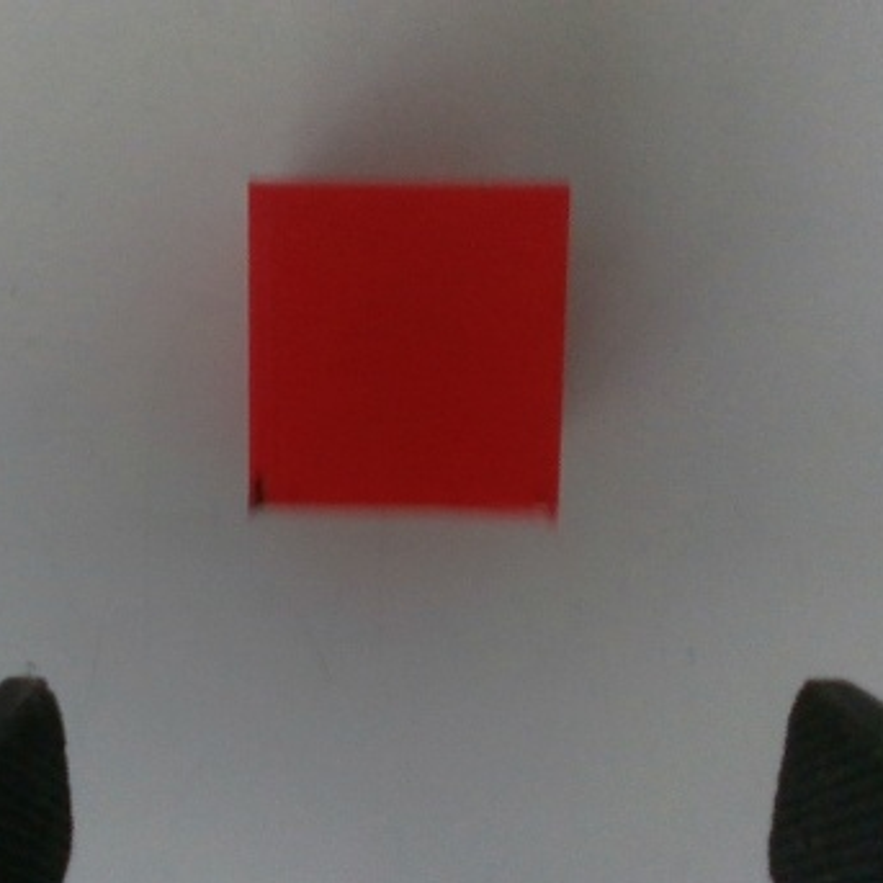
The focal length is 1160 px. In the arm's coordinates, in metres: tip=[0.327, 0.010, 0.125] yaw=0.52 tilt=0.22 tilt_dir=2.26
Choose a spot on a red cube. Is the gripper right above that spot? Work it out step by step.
Red cube: pixel (405, 271)
Going straight down, the gripper lands at: (414, 534)
Error right in the picture: about -0.002 m
Error up in the picture: about 0.052 m
Picture right, in the arm's axes = (cos(yaw), sin(yaw)) = (cos(0.52), sin(0.52)) = (0.868, 0.497)
Picture up, in the arm's axes = (-sin(yaw), cos(yaw)) = (-0.497, 0.868)
Move = error right * picture right + error up * picture up = -0.002 * (0.868, 0.497) + 0.052 * (-0.497, 0.868) = (-0.028, 0.044) m
Target = tip + move = (0.327, 0.010) + (-0.028, 0.044) = (0.299, 0.054) m
Length of the move = sqrt((-0.028)^2 + 0.044^2) = 0.052 m
Lined up (within 0.02 m)? 0.052 >= 0.02, so no
